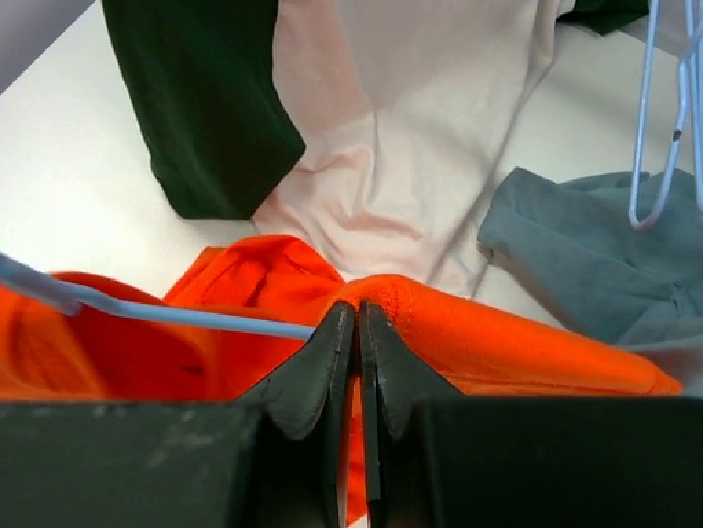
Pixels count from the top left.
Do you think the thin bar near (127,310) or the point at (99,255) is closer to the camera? Should be the thin bar near (127,310).
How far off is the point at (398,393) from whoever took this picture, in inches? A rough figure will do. It's 3 in away.
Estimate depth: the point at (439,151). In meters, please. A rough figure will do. 0.50 m from the camera.
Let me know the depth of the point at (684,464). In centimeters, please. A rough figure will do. I'd estimate 3 cm.
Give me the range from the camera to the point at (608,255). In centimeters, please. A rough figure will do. It's roughly 46 cm from the lens.
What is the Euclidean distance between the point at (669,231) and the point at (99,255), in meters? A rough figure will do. Approximately 0.52 m.
